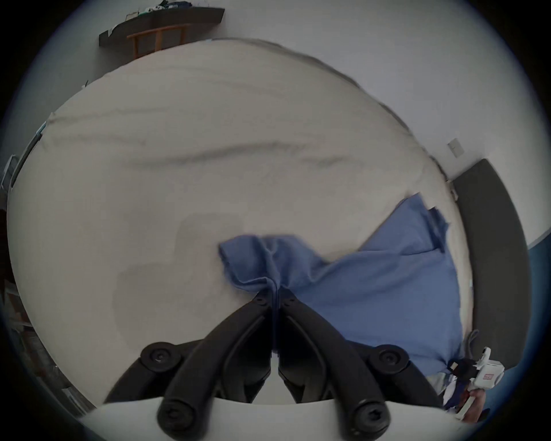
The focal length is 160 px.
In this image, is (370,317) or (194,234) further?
(370,317)

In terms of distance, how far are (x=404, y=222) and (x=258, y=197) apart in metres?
0.244

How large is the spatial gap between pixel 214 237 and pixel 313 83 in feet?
1.664

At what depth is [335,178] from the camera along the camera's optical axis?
196 millimetres

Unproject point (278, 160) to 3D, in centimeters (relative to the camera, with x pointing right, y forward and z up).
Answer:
(0.3, 17.3, 6.7)

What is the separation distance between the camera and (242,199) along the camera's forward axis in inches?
5.50

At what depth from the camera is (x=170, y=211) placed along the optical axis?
11.4 centimetres

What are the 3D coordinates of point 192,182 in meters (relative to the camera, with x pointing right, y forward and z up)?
(-0.073, 0.130, 0.034)

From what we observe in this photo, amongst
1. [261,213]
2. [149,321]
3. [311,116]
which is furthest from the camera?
[311,116]

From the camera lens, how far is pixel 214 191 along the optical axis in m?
0.134

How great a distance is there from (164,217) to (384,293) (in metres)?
0.248

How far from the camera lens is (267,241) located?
13.2 cm

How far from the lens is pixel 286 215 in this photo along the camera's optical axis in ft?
0.488

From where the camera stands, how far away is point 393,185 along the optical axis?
25.8 cm

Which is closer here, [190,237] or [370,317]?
[190,237]

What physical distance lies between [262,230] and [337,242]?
0.077 meters

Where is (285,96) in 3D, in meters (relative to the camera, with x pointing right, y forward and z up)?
(0.018, 0.255, 0.241)

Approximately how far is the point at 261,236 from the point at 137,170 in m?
0.135

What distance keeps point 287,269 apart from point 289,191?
0.076m

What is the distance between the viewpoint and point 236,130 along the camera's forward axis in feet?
0.565

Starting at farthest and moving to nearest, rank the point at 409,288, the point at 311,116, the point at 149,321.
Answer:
the point at 311,116 > the point at 409,288 > the point at 149,321

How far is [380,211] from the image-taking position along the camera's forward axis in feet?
0.682

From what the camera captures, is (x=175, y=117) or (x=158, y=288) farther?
(x=175, y=117)
